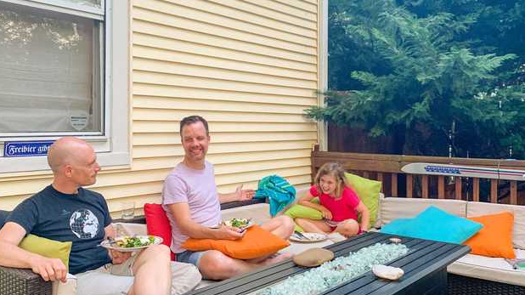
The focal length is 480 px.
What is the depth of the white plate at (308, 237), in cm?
369.7
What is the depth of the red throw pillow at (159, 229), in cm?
319.5
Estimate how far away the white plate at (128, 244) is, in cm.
243.8
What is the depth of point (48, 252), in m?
2.201
